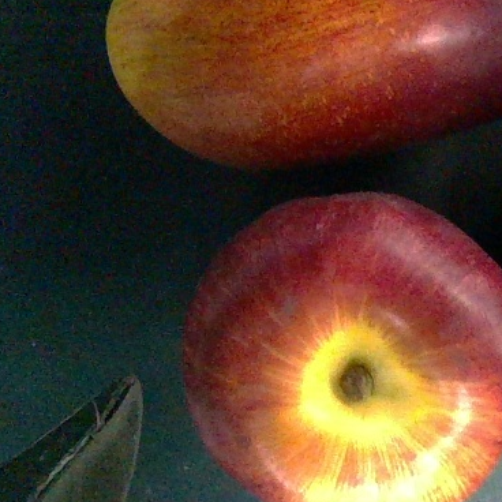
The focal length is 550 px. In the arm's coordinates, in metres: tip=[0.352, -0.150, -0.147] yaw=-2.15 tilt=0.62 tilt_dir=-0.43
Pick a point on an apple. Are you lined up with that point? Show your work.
Apple: pixel (358, 363)
Spot straight below the gripper: (362, 397)
Error right in the picture ≈ 0.000 m
Error up in the picture ≈ 0.006 m
Picture right, in the arm's axes = (cos(yaw), sin(yaw)) = (cos(-2.15), sin(-2.15)) = (-0.547, -0.837)
Picture up, in the arm's axes = (-sin(yaw), cos(yaw)) = (0.837, -0.547)
Move = error right × picture right + error up × picture up = 0.000 × (-0.547, -0.837) + 0.006 × (0.837, -0.547) = (0.005, -0.003) m
New position = tip + move = (0.352, -0.150) + (0.005, -0.003) = (0.357, -0.153) m
Distance to move = √(0.005² + (-0.003)²) = 0.006 m
Lined up (within 0.02 m)? 0.006 < 0.02, so yes
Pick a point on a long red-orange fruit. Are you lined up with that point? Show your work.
Long red-orange fruit: pixel (345, 45)
Spot straight below the gripper: (362, 397)
Error right in the picture ≈ -0.004 m
Error up in the picture ≈ 0.069 m
Picture right, in the arm's axes = (cos(yaw), sin(yaw)) = (cos(-2.15), sin(-2.15)) = (-0.547, -0.837)
Picture up, in the arm's axes = (-sin(yaw), cos(yaw)) = (0.837, -0.547)
Move = error right × picture right + error up × picture up = -0.004 × (-0.547, -0.837) + 0.069 × (0.837, -0.547) = (0.060, -0.034) m
New position = tip + move = (0.352, -0.150) + (0.060, -0.034) = (0.412, -0.184) m
Distance to move = √(0.060² + (-0.034)²) = 0.069 m
Lined up (within 0.02 m)? 0.069 ≥ 0.02, so no
